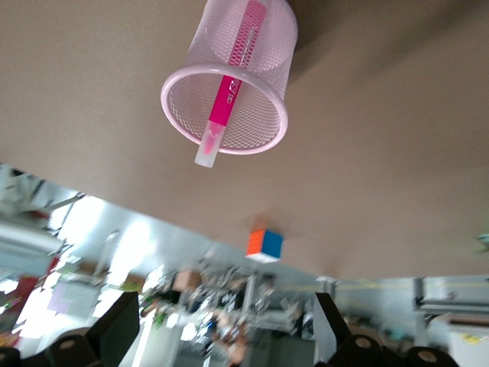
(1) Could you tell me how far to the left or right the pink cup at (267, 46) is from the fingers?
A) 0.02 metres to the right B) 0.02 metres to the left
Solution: A
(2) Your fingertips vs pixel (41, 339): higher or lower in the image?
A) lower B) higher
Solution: B
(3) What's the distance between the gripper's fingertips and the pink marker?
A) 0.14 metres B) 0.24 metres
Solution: A
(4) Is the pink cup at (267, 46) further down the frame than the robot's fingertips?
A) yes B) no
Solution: B
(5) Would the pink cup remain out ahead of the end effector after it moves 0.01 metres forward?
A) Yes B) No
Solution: A
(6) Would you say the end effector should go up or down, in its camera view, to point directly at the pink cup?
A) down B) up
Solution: B
